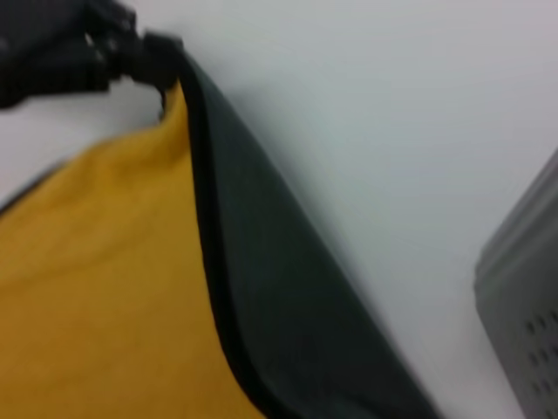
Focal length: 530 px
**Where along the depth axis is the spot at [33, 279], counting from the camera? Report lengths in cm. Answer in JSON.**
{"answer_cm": 29.7}

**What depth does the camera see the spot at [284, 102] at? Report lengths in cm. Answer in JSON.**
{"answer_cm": 30.2}

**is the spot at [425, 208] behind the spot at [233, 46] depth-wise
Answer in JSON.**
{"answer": false}

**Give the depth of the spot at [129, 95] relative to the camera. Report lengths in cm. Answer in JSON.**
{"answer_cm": 34.5}

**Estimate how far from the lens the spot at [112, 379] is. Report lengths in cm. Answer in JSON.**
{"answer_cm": 27.2}

